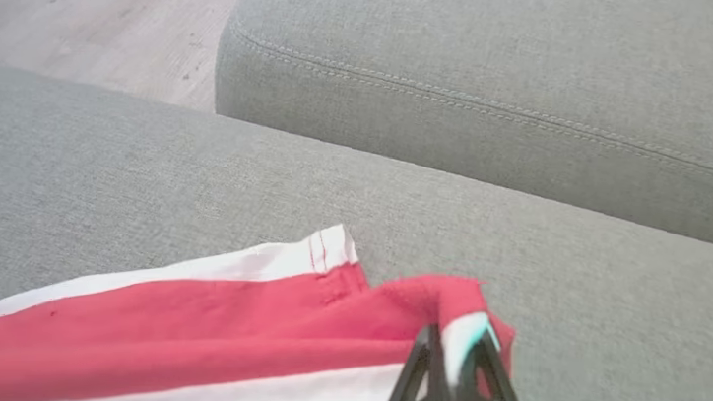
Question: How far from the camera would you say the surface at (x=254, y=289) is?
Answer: ~0.223 metres

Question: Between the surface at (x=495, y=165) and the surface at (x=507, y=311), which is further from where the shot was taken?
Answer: the surface at (x=495, y=165)

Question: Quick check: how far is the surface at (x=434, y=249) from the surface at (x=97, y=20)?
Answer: ~1.080 metres

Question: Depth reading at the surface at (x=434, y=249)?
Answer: ~0.247 metres

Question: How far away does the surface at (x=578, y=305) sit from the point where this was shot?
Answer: ~0.219 metres

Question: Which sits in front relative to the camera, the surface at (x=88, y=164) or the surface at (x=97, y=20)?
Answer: the surface at (x=88, y=164)

